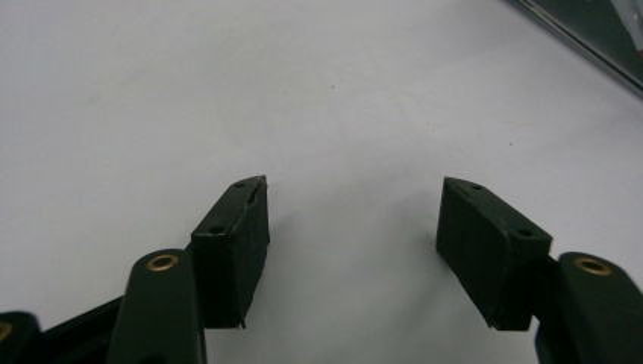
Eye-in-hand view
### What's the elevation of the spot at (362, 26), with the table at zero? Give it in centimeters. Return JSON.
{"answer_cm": 0.0}

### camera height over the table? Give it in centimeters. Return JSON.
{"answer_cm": 10.5}

